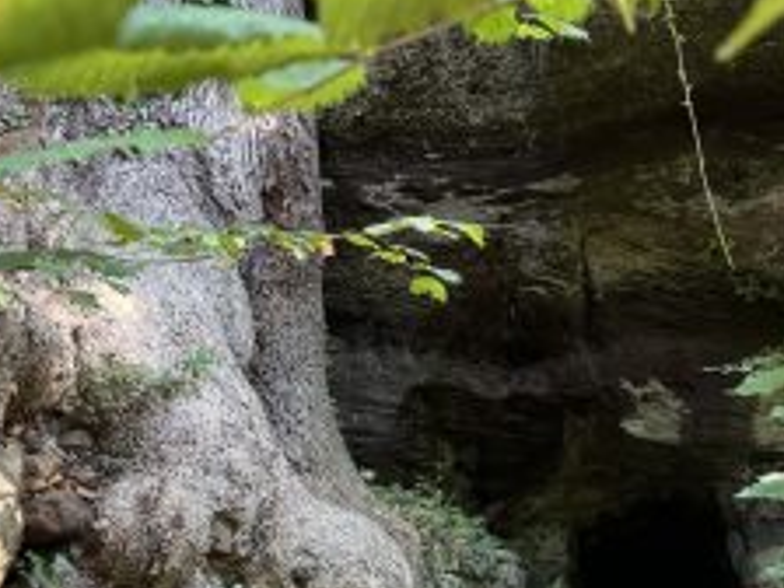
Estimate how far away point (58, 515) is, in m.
2.873
